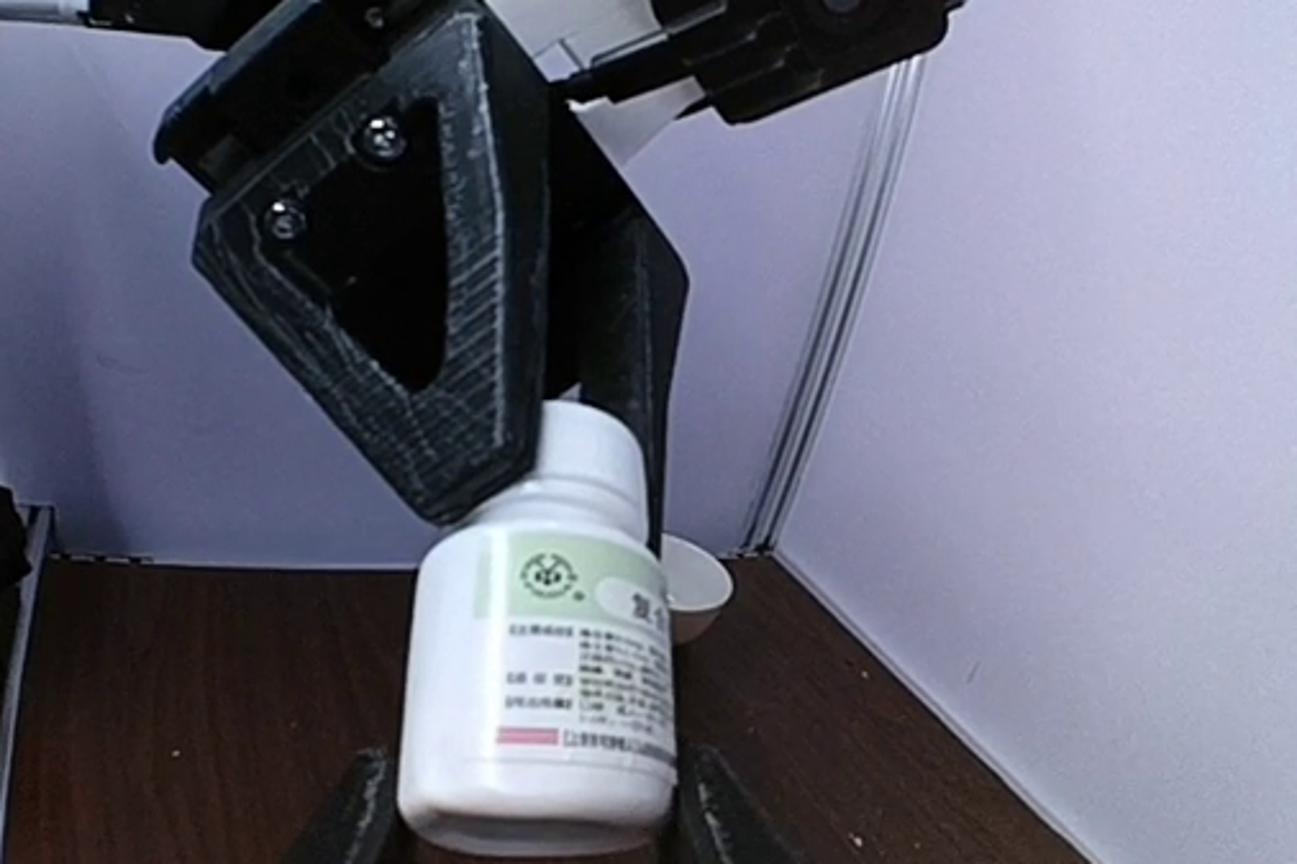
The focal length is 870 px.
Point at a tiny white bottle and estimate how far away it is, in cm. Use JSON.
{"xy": [542, 698], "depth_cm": 7.7}
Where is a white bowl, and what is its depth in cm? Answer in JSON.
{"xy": [701, 583], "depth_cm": 68.5}
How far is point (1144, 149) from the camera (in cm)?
56.3
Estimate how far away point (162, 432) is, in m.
0.666
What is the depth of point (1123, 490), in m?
0.553
